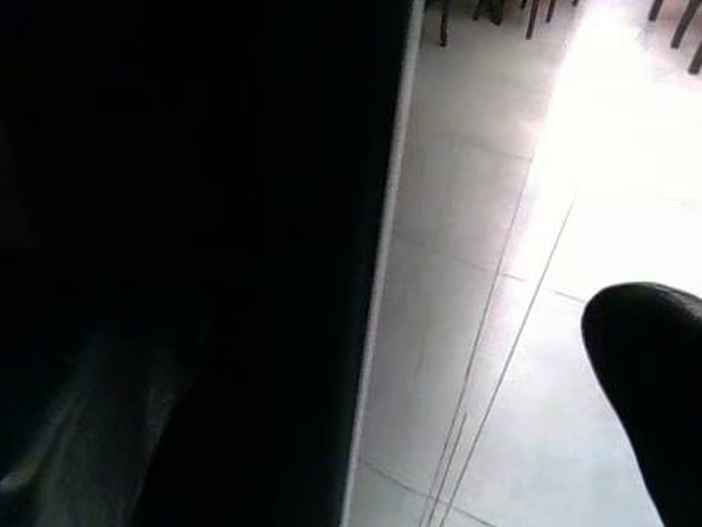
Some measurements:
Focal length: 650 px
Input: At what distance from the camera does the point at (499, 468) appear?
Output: Its depth is about 988 millimetres.
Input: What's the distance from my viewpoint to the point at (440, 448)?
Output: About 1006 millimetres from the camera.
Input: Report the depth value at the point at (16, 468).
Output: Looks like 57 millimetres.
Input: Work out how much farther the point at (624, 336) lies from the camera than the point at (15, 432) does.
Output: The gap is 36 millimetres.
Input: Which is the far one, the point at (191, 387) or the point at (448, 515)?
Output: The point at (448, 515) is farther.
